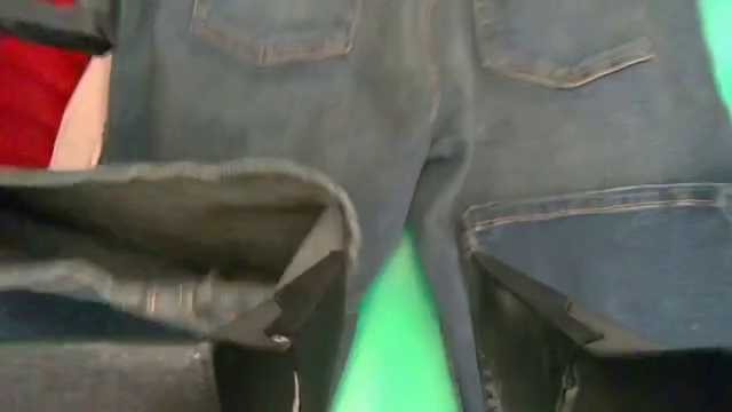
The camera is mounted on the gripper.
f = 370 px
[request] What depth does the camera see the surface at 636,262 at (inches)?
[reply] roughly 10.5 in
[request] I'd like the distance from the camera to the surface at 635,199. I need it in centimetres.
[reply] roughly 27.5 cm
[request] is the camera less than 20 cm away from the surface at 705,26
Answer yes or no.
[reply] no
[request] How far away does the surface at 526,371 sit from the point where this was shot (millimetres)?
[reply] roughly 72 mm
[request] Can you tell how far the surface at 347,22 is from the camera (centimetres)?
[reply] roughly 29.5 cm
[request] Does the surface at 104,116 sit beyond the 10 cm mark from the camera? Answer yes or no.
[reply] yes
